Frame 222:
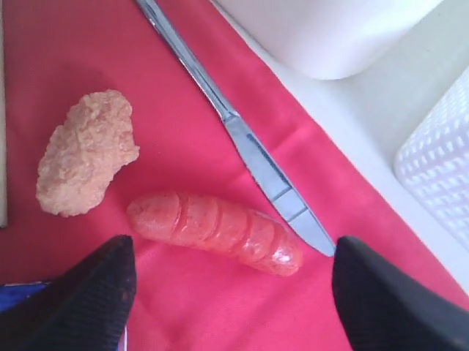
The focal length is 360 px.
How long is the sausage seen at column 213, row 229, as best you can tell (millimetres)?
My estimate is 94 mm.
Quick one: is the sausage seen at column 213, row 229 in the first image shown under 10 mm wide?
no
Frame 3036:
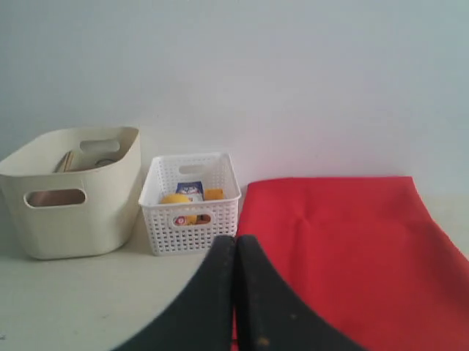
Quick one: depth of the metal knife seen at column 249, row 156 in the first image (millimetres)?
I'd say 214 mm.
